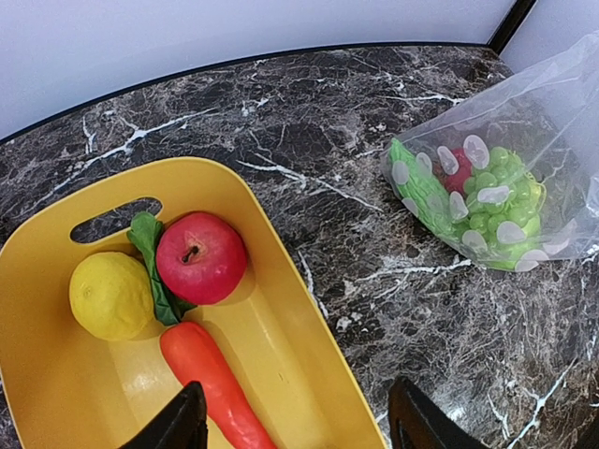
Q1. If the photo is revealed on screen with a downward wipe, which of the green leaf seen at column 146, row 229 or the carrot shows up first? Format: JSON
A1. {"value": "the green leaf"}

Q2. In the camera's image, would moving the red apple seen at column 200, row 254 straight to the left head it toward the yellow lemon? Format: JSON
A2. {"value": "yes"}

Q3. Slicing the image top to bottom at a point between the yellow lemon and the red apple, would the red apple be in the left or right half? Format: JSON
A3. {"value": "right"}

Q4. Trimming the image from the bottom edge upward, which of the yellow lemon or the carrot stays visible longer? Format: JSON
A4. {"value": "the yellow lemon"}

